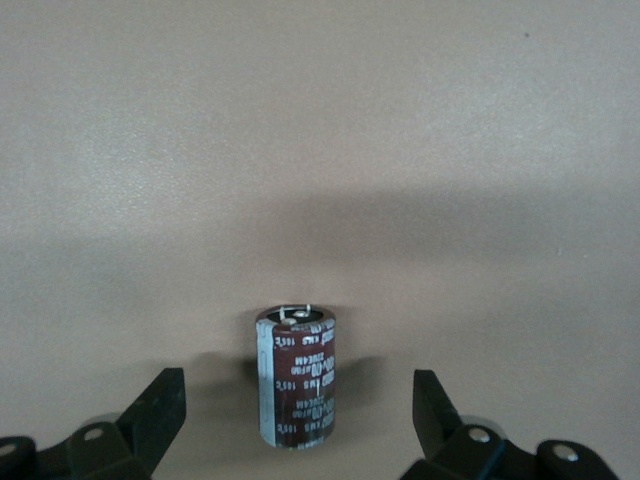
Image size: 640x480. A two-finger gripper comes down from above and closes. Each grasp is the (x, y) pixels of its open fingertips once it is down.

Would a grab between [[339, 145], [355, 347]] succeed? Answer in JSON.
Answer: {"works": false, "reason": "slips"}

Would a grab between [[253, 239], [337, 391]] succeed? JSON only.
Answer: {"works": false, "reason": "finger_hits_object"}

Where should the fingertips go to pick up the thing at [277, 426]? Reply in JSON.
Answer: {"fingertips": [[232, 363], [360, 360]]}

